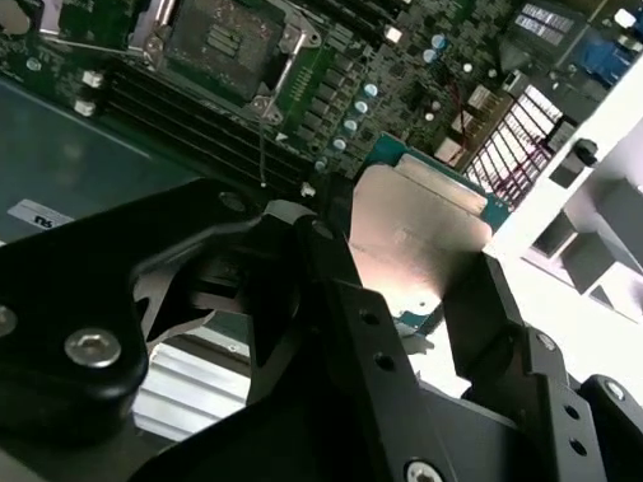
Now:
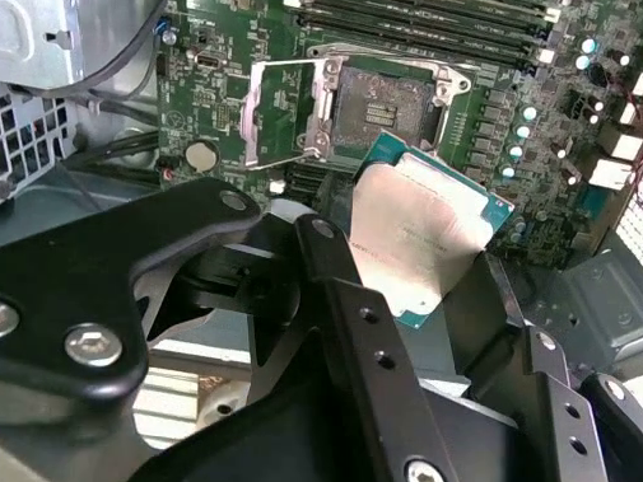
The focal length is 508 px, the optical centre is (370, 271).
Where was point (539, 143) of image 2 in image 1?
[377, 125]
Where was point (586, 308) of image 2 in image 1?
hidden
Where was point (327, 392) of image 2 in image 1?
on the gripper
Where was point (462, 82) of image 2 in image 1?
[314, 36]
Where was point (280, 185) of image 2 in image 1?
[95, 78]
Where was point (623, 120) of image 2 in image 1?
[455, 126]
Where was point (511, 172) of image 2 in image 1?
[342, 145]
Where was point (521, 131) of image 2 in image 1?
[359, 106]
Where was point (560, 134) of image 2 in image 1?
[399, 123]
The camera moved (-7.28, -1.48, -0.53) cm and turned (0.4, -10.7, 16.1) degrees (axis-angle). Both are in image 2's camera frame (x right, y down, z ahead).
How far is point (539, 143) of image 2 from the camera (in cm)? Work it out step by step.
Match in image 1: (377, 125)
Lens distortion: small
With the camera's turn undone = (377, 125) rotated by (-0.4, 10.7, -16.1) degrees = (431, 117)
Disparity in x = 431 - 539 = -108 px
Pixels from centre = 431 - 370 = 61 px
Depth = (focal length * move right - pixels from centre * move ahead) / disparity = (508 * (-7.28) - 61 * (-0.53)) / (-108) = (-3698.24 - (-32.33)) / (-108) = -3665.91 / (-108) = 33.9 cm
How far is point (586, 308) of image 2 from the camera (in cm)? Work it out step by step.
Match in image 1: hidden, so can't triangulate
Estimated depth ~ 30.2 cm
